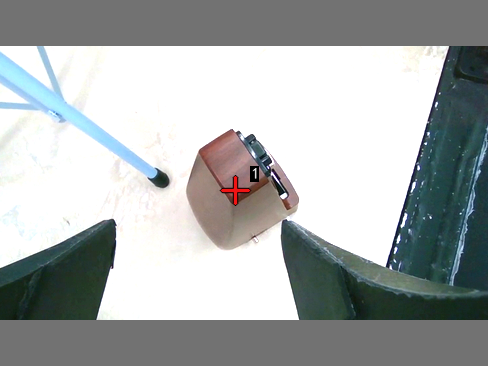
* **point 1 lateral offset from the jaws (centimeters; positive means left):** -2
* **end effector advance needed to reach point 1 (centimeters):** 2
